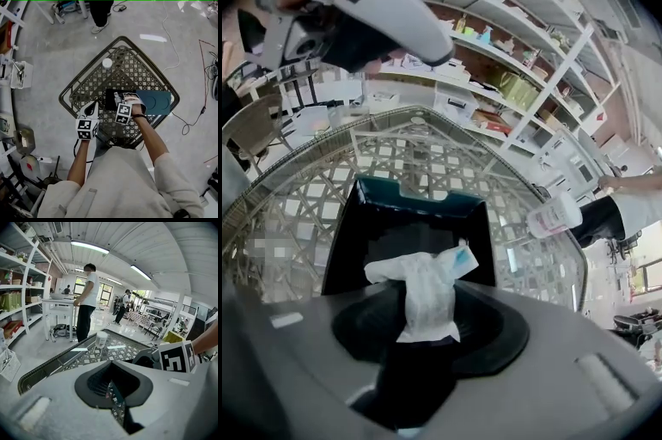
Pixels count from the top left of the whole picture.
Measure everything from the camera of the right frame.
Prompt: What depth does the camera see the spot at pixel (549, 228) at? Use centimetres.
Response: 17.6 centimetres

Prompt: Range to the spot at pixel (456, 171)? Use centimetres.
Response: 22.0 centimetres

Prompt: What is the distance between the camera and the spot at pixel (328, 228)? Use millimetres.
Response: 125 millimetres

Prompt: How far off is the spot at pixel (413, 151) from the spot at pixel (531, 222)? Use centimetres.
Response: 24.0 centimetres

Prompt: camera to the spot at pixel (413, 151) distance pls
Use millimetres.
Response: 208 millimetres

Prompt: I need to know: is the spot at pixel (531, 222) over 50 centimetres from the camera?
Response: no

